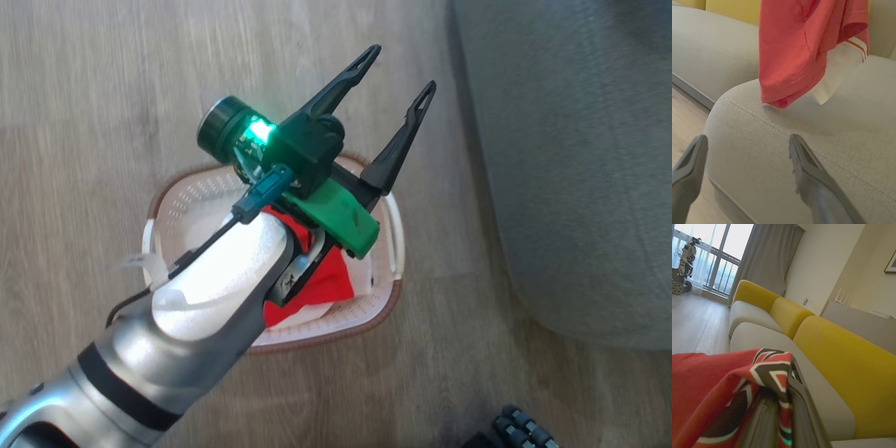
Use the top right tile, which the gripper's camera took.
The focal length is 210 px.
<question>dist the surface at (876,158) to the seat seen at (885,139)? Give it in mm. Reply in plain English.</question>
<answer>The distance is about 49 mm.</answer>
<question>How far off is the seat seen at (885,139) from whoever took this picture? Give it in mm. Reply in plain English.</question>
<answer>374 mm.</answer>
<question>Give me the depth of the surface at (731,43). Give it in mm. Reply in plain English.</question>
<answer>Close to 785 mm.</answer>
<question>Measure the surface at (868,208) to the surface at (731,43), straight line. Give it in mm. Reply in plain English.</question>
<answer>Just about 706 mm.</answer>
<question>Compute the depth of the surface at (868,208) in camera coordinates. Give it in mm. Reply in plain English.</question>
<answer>Close to 306 mm.</answer>
